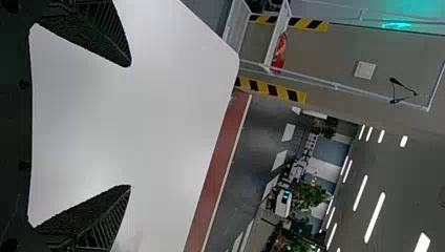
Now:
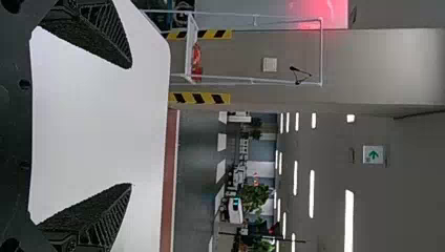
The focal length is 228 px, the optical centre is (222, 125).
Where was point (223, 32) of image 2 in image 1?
[318, 22]
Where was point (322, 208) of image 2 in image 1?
[383, 241]
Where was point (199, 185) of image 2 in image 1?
[254, 170]
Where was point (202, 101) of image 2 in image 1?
[275, 94]
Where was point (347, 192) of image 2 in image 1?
[423, 237]
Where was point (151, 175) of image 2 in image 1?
[189, 189]
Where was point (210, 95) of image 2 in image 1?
[286, 89]
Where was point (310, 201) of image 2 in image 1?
[370, 224]
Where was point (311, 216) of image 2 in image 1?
[365, 241]
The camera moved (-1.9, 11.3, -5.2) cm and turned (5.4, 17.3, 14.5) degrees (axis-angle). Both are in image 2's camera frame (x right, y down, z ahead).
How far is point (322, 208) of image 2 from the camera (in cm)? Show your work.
Match in image 1: (383, 241)
Lens distortion: small
With the camera's turn undone = (383, 241) rotated by (-5.4, -17.3, -14.5) degrees = (323, 216)
Shift in y = 216 - 208 = 8 px, too small to triangulate
Depth by eye ~ 531.3 cm
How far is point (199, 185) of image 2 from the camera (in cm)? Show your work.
Match in image 1: (254, 170)
Lens distortion: small
With the camera's turn undone = (254, 170) rotated by (-5.4, -17.3, -14.5) degrees = (199, 192)
Shift in y = 192 - 185 = 7 px, too small to triangulate
Depth by eye ~ 461.2 cm
